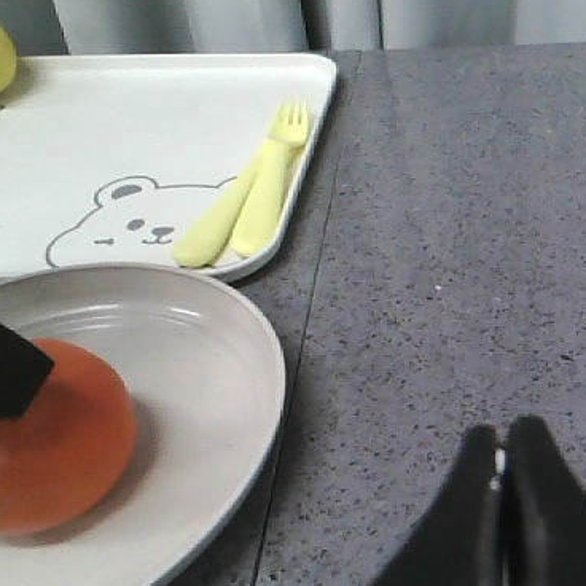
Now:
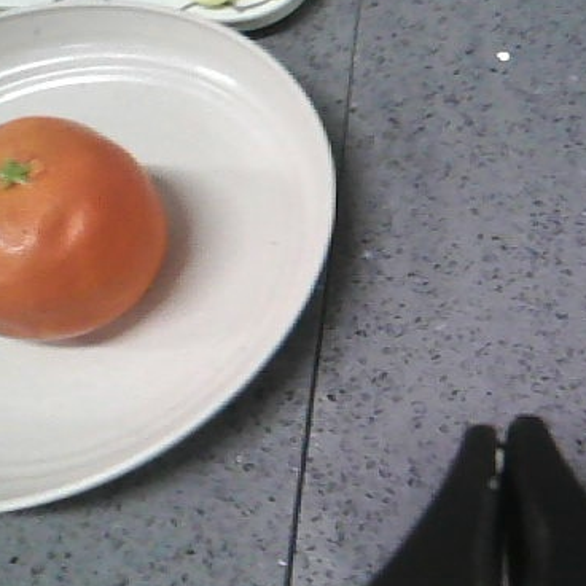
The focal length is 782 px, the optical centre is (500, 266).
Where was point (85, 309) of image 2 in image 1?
[52, 499]
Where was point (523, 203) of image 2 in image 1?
[454, 397]
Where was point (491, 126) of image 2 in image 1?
[427, 340]
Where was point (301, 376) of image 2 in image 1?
[246, 560]
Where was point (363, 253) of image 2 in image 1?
[310, 450]
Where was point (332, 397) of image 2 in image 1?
[273, 576]
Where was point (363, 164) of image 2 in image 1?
[315, 377]
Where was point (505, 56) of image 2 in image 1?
[440, 287]
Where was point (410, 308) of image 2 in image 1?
[350, 492]
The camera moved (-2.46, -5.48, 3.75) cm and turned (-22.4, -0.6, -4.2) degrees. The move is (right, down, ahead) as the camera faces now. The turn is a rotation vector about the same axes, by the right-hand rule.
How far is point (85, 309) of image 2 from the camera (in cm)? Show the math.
In image 1: (52, 499)
Lens distortion: small
Without the rotation = (52, 499) rotated by (22.4, 0.6, 4.2) degrees = (71, 154)
Disparity in y = 154 − 309 = -155 px
Pixels from centre = 154 − 266 = -112 px
Depth = (focal length × move down − pixels from centre × move ahead) / disparity = (782 × (-5.48) − (-112) × 3.75) / (-155) = (-4285.36 − (-420)) / (-155) = -3865.36 / (-155) = 24.9 cm
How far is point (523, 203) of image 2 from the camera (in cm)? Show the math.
In image 1: (454, 397)
Lens distortion: small
Without the rotation = (454, 397) rotated by (22.4, 0.6, 4.2) degrees = (464, 84)
Disparity in y = 84 − 203 = -119 px
Pixels from centre = 84 − 266 = -182 px
Depth = (focal length × move down − pixels from centre × move ahead) / disparity = (782 × (-5.48) − (-182) × 3.75) / (-119) = (-4285.36 − (-682.5)) / (-119) = -3602.86 / (-119) = 30.3 cm
